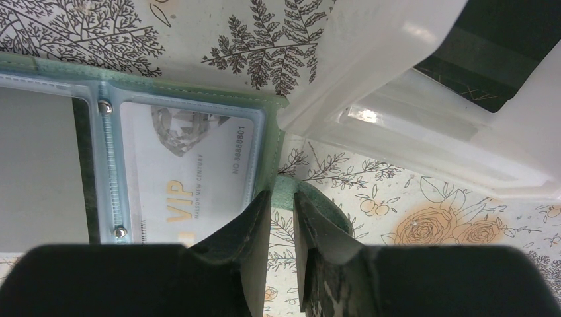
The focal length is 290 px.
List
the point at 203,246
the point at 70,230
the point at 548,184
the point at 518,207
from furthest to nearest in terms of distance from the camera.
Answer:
the point at 518,207, the point at 70,230, the point at 548,184, the point at 203,246

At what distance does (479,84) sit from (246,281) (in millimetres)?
133

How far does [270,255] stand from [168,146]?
0.096 m

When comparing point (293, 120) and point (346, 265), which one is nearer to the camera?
point (346, 265)

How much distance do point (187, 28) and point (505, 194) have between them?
15.0 centimetres

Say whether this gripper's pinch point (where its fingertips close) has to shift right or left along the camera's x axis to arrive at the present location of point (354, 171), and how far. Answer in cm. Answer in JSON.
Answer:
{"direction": "right", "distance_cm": 3.9}

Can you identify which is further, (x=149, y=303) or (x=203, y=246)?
(x=203, y=246)

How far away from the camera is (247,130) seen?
128 mm

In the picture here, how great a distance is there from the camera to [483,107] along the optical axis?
0.445 ft

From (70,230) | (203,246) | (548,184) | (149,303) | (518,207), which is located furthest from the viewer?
(518,207)

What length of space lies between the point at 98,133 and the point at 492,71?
0.174 metres

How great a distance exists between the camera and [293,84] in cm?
12.6

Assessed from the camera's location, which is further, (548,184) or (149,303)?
(548,184)

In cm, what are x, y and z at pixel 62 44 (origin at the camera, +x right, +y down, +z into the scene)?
(-8.6, -4.6, 11.0)

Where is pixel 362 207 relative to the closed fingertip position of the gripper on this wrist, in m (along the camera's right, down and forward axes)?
(0.047, 0.008, 0.018)

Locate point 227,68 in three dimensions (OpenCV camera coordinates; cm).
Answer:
(-2.3, -3.9, 12.0)

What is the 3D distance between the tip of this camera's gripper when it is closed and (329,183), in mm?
28

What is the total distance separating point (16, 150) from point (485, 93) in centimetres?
21.0

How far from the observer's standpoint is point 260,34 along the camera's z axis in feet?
0.376

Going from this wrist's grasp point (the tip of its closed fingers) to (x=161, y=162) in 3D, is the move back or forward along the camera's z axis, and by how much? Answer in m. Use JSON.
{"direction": "back", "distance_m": 0.020}

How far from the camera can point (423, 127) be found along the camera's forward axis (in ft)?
0.305

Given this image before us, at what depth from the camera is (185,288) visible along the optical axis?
3.5 cm

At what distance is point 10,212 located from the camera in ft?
0.448

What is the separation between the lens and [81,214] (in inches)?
5.49

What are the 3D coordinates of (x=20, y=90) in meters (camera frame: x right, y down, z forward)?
(-0.103, -0.028, 0.111)

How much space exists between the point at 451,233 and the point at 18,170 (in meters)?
0.239

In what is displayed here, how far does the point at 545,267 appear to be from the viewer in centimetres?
21.6
